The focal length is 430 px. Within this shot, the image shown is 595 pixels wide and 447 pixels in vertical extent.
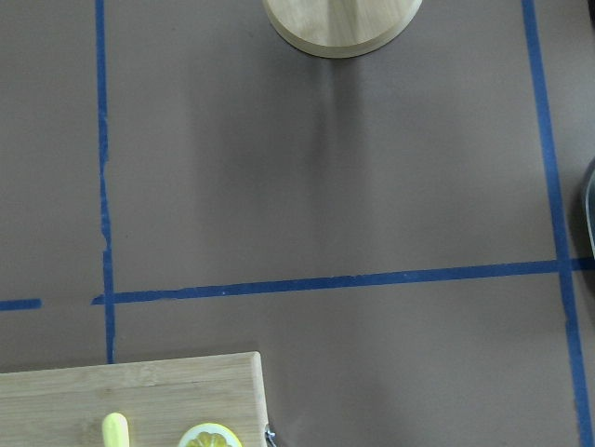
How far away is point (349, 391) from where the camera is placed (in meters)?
0.368

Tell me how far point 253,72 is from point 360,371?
0.941 ft

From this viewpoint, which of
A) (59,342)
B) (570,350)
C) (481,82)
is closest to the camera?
(570,350)

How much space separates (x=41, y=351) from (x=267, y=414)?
9.02 inches

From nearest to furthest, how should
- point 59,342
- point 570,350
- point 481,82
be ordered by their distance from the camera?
1. point 570,350
2. point 481,82
3. point 59,342

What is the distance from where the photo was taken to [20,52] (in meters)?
0.445

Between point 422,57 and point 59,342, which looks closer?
point 422,57

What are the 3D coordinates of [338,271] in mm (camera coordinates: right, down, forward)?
(35, 43, 377)

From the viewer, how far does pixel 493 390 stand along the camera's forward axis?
351mm

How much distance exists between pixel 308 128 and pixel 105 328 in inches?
10.49

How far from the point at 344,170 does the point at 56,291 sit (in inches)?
11.84

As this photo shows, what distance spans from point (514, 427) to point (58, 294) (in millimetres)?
425

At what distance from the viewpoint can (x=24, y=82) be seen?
441 mm

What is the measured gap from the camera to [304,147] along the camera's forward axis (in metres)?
0.391

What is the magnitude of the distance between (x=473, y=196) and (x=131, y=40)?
357 millimetres

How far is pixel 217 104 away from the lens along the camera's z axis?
1.334ft

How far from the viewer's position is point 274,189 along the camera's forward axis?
1.285 feet

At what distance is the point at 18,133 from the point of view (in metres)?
0.437

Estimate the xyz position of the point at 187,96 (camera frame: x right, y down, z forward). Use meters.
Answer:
(-0.107, -0.120, 0.412)

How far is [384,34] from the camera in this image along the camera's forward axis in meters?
0.380

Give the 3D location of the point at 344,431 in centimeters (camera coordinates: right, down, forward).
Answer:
(3.9, 17.8, 36.6)

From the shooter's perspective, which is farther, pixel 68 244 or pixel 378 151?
pixel 68 244

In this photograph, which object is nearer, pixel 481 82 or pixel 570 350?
pixel 570 350
